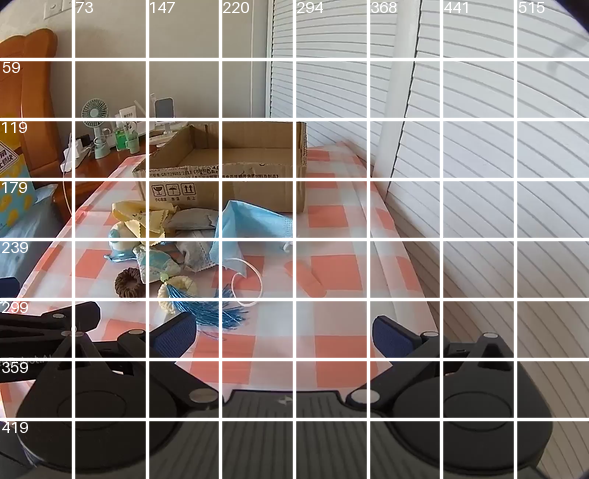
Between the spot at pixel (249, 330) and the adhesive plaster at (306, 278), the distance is 89 mm.
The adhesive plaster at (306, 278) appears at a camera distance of 309 mm.
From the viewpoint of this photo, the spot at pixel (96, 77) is 700 mm away.
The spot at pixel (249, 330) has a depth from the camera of 259 mm.
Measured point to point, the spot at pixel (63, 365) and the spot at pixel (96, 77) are 1161 mm apart.
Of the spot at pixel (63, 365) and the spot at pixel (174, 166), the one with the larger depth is the spot at pixel (174, 166).
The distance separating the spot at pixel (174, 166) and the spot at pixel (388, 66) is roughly 468 mm.
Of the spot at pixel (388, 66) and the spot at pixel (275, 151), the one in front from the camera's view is the spot at pixel (388, 66).
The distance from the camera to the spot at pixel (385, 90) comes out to 456 mm.
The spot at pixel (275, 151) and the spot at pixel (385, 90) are 268 mm apart.
